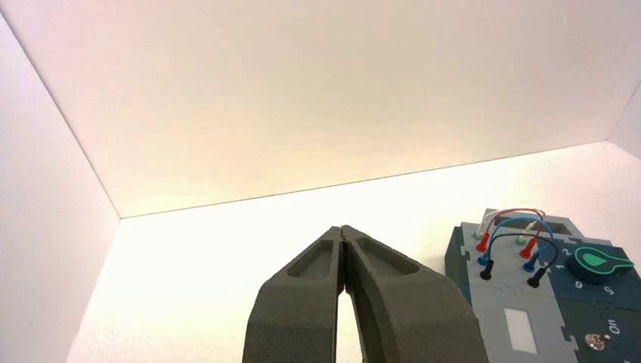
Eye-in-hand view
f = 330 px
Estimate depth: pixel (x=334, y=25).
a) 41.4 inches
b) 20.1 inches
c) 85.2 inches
b) 20.1 inches
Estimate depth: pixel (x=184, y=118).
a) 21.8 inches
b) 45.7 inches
a) 21.8 inches
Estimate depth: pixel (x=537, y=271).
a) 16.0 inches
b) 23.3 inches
a) 16.0 inches
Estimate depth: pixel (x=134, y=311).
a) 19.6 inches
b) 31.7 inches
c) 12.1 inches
a) 19.6 inches
